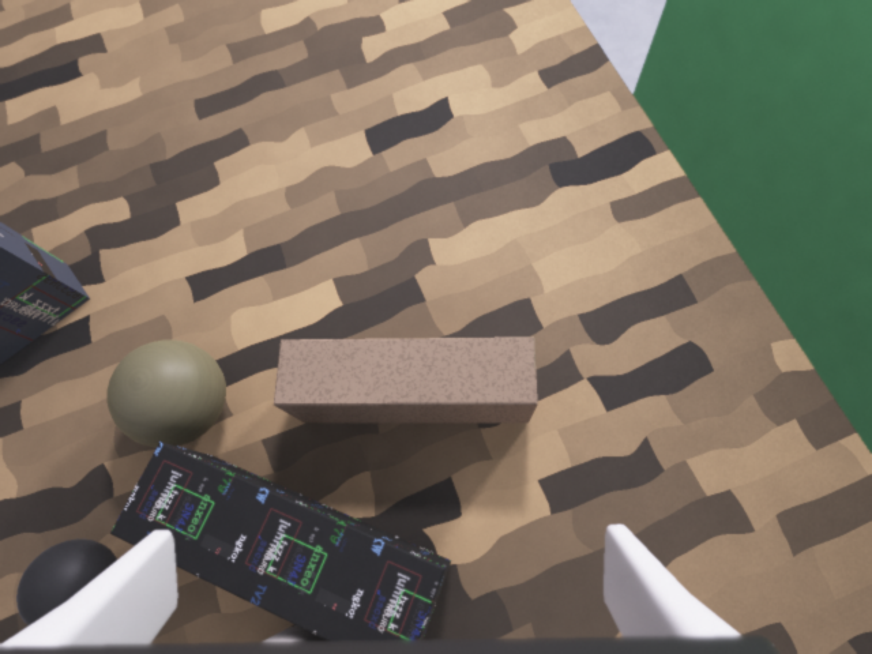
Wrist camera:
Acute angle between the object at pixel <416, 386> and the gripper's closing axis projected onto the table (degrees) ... 1°
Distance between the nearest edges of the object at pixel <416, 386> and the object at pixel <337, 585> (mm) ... 35 millimetres
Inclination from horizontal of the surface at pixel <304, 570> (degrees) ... 0°
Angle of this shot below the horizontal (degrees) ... 70°
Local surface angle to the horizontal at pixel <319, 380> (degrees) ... 0°
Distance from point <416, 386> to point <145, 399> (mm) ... 130 millimetres
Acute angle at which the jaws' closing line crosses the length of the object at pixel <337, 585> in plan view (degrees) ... 23°
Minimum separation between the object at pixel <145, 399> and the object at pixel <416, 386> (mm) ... 38 millimetres
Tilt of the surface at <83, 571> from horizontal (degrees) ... 51°
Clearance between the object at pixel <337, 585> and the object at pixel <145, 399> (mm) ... 4 millimetres
